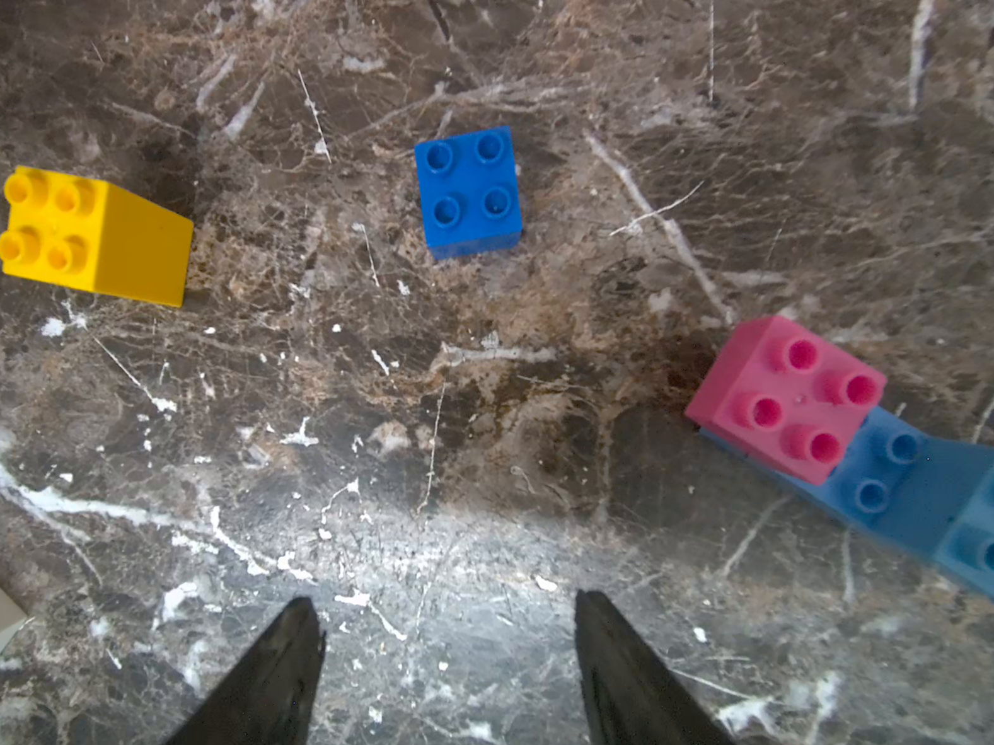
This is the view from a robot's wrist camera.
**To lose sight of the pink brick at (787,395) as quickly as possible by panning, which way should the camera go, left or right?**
Left

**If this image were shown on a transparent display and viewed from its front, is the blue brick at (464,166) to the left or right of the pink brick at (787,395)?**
Left

